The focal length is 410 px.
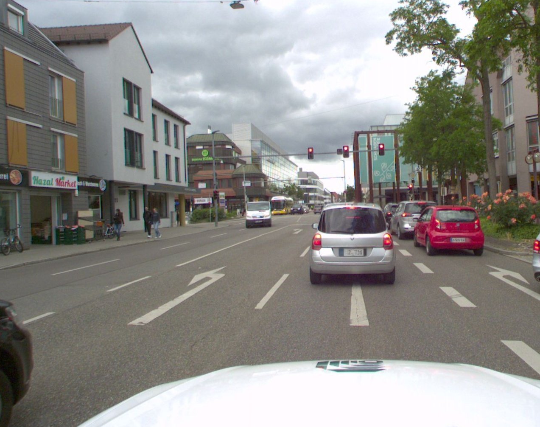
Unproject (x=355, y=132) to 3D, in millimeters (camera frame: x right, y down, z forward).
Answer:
(13841, -12717, 63991)

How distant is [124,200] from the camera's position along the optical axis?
32785 millimetres

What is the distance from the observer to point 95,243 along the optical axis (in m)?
22.6

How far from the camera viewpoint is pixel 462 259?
33.9 feet

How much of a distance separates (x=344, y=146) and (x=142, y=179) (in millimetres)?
16016

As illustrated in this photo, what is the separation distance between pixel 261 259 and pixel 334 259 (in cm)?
430

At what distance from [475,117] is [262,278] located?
20371 mm

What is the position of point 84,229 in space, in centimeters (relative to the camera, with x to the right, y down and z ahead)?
(-888, 77, 2235)

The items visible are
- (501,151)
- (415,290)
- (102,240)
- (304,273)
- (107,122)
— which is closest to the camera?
(415,290)

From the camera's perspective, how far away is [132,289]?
814 centimetres

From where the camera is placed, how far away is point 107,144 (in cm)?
2636

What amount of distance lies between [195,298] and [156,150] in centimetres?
3247

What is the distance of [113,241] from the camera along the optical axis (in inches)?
936

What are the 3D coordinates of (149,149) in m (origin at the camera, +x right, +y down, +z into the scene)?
(-8.16, -4.45, 30.93)

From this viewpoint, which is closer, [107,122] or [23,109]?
[23,109]

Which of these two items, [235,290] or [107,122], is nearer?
[235,290]

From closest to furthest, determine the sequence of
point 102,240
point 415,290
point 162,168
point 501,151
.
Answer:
point 415,290
point 102,240
point 501,151
point 162,168

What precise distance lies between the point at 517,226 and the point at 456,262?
20.5 ft

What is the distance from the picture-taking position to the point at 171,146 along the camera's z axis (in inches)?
1602

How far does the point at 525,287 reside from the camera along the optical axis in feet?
21.7

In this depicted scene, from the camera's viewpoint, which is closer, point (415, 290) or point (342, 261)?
point (415, 290)

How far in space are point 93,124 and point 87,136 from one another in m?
0.85

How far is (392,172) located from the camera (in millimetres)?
63104
